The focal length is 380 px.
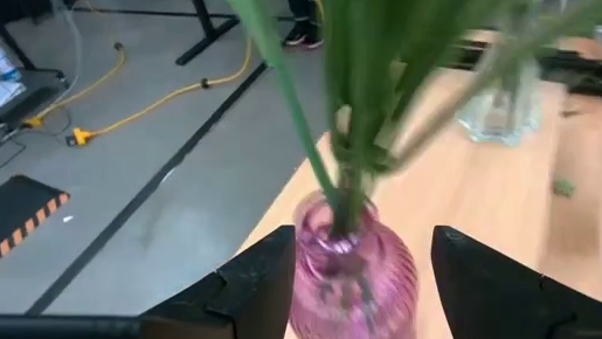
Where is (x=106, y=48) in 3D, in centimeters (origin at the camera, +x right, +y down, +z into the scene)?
(-173.7, -108.4, 347.7)

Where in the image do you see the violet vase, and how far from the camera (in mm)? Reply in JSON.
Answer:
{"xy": [352, 279], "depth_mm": 140}

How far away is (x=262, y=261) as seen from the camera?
8.1cm

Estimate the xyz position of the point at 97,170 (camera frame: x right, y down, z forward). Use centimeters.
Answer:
(-119.4, 0.5, 226.9)

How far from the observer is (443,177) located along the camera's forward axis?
305 millimetres

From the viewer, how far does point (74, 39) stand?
3712 millimetres

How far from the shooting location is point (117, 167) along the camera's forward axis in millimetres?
2254

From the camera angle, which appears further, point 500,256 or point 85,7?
point 85,7

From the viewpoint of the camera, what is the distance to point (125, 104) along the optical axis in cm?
275.5

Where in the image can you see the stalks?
(290, 103)

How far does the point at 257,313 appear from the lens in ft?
0.23

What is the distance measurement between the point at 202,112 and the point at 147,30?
5.225 ft

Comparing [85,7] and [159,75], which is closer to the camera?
[159,75]

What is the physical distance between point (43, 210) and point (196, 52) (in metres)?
1.63

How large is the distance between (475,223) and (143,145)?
7.775ft

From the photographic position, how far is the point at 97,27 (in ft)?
12.47

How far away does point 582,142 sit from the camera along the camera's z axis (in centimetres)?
49.3

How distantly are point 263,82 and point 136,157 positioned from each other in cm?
96.4
